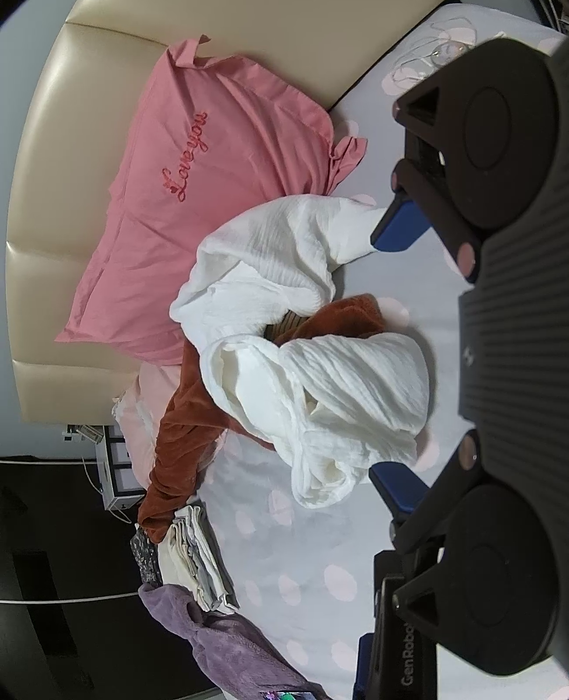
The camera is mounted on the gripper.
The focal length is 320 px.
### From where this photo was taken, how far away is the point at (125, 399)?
42.0in

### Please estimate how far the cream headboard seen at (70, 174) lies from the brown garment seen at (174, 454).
24.6in

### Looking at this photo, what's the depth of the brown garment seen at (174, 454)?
26.9in

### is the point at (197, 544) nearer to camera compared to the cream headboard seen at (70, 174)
No

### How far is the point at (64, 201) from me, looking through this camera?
18.6in

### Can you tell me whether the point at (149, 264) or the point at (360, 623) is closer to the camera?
The point at (360, 623)

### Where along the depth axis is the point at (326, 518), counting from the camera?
18.3in

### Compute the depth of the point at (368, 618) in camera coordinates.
14.5in

